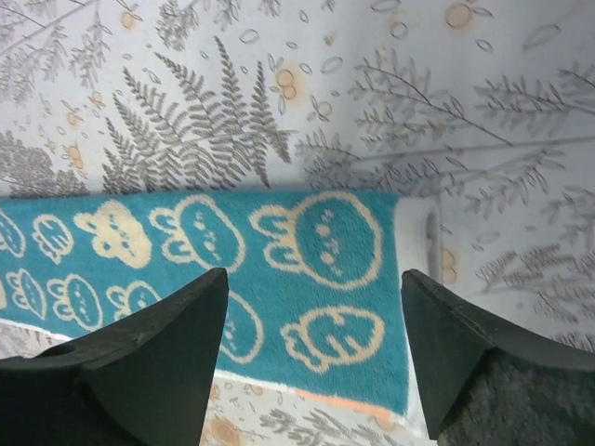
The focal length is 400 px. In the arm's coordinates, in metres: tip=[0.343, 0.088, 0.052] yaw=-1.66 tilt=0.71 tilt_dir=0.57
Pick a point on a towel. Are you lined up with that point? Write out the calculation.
Towel: pixel (70, 262)
Going straight down, the gripper lands at: (358, 237)
Error right in the picture ≈ -0.243 m
Error up in the picture ≈ -0.065 m
Picture right, in the arm's axes = (cos(yaw), sin(yaw)) = (cos(-1.66), sin(-1.66)) = (-0.089, -0.996)
Picture up, in the arm's axes = (-sin(yaw), cos(yaw)) = (0.996, -0.089)
Move = error right · picture right + error up · picture up = -0.243 · (-0.089, -0.996) + (-0.065) · (0.996, -0.089) = (-0.043, 0.248) m
New position = tip + move = (0.343, 0.088) + (-0.043, 0.248) = (0.300, 0.336) m
Length of the move = √((-0.043)² + 0.248²) = 0.252 m
Lined up (within 0.02 m)? 0.252 ≥ 0.02, so no
